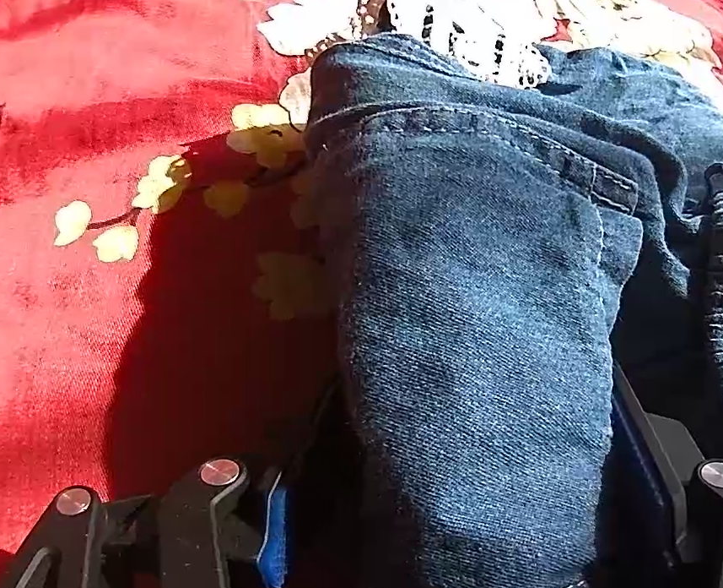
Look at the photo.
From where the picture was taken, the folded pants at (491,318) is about 0.08 m away.
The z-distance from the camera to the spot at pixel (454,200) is 0.09 m.
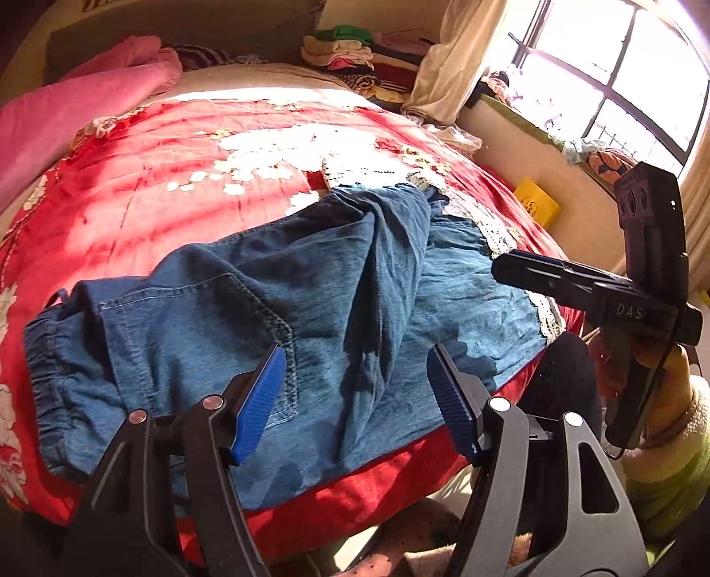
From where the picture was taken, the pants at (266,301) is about 0.16 m away.
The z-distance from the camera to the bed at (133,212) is 0.21 m.
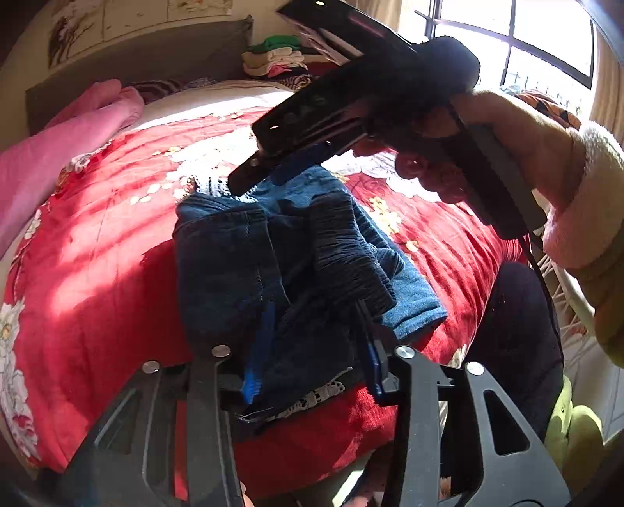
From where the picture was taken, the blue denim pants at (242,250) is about 0.15 m away.
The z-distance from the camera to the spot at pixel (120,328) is 0.14 m.
